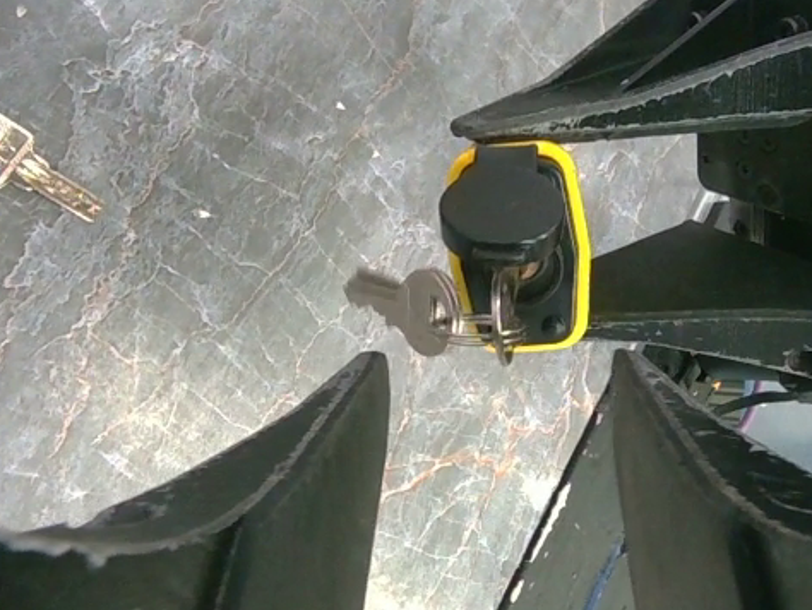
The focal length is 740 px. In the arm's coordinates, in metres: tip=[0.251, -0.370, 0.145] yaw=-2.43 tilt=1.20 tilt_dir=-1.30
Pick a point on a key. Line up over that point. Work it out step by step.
Key: pixel (2, 160)
Going straight down, the gripper lands at: (193, 364)
Offset right in the picture ≈ -0.059 m
Offset up in the picture ≈ 0.055 m
Picture right, in the arm's axes = (cos(yaw), sin(yaw)) = (cos(-2.43), sin(-2.43)) = (-0.757, -0.653)
Picture up, in the arm's axes = (-sin(yaw), cos(yaw)) = (0.653, -0.757)
Move = offset right × picture right + offset up × picture up = -0.059 × (-0.757, -0.653) + 0.055 × (0.653, -0.757) = (0.081, -0.003) m
Target = tip + move = (0.251, -0.370) + (0.081, -0.003) = (0.332, -0.373) m
Distance to move = √(0.081² + (-0.003)²) = 0.081 m
Already lined up (within 0.02 m)? 0.081 ≥ 0.02, so no
